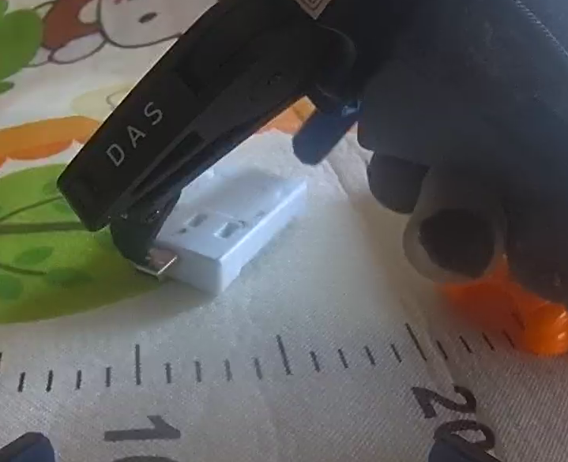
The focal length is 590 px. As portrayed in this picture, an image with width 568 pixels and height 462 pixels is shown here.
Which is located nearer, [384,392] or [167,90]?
[167,90]

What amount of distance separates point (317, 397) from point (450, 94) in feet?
0.350

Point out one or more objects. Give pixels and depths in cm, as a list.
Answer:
- orange pumpkin toy (542, 322): 20.9 cm
- cartoon play mat (237, 374): 19.5 cm
- white USB hub (237, 235): 23.8 cm

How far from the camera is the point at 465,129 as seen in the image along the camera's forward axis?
134mm

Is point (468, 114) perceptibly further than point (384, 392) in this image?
No

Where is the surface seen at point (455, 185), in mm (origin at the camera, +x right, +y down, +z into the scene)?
(42, -11, 141)

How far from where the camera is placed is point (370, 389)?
19.3 cm

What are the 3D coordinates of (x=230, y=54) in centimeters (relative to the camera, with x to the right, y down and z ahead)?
(-1.3, -4.4, 14.3)

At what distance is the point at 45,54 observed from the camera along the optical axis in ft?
2.086

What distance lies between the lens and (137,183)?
160 millimetres

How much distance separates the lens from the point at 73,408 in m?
0.174

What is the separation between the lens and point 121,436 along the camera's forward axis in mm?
166

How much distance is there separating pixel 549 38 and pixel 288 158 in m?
0.245

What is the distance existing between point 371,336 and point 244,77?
0.375ft

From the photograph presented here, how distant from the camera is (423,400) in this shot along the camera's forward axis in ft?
0.623

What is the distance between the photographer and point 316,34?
141mm

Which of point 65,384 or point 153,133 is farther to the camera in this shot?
point 65,384

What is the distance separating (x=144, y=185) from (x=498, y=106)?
97 mm
